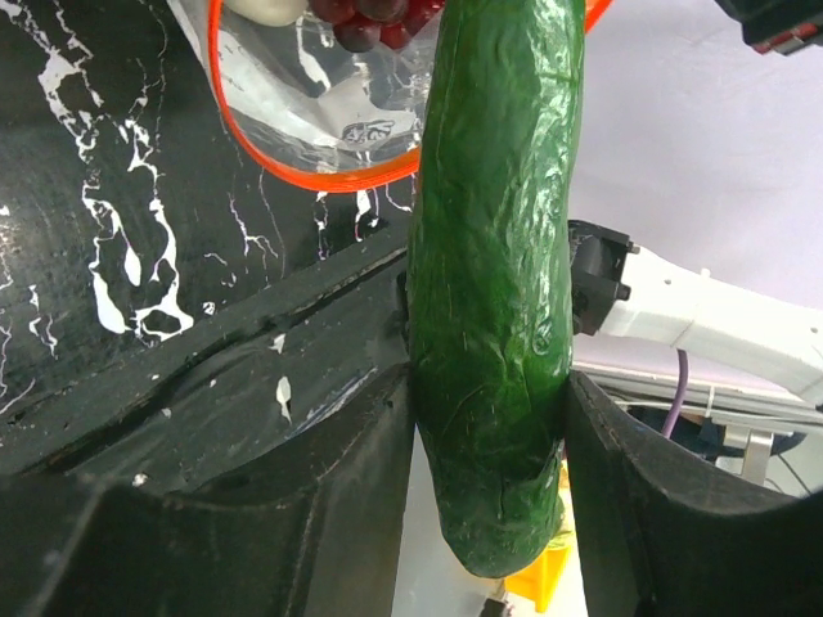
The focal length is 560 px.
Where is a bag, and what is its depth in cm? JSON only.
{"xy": [277, 90], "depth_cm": 21.6}
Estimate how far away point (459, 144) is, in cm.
11.1
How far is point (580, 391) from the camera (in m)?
0.125
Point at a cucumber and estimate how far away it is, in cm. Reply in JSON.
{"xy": [489, 260], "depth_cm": 11.4}
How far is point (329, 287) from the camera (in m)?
0.346
